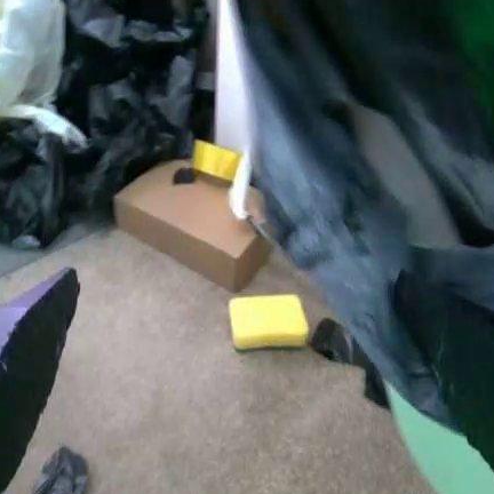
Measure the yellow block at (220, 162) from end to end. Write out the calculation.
Physical span ≈ 9.6 cm
Opposite edges: (193, 153), (236, 168)
Span in pixels = √((236 − 193)² + (168 − 153)²) = 46 px
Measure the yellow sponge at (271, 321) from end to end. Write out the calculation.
Physical span ≈ 11.2 cm
Opposite edges: (232, 323), (306, 320)
Span in pixels = √((306 − 232)² + (323 − 320)²) = 74 px
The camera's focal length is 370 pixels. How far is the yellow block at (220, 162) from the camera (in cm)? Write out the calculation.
Depth = focal length × physical span / span in pixels = 370 × 9.6 / 46 = 77.2 cm
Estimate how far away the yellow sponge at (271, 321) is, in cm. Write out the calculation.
Depth = focal length × physical span / span in pixels = 370 × 11.2 / 74 = 56.0 cm
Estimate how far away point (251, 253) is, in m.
0.652
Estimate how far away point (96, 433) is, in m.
0.471
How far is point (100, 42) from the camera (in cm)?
92.6
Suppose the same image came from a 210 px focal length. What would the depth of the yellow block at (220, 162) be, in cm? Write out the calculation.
Depth = focal length × physical span / span in pixels = 210 × 9.6 / 46 = 43.8 cm
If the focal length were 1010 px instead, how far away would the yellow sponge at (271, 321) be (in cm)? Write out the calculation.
Depth = focal length × physical span / span in pixels = 1010 × 11.2 / 74 = 152.9 cm
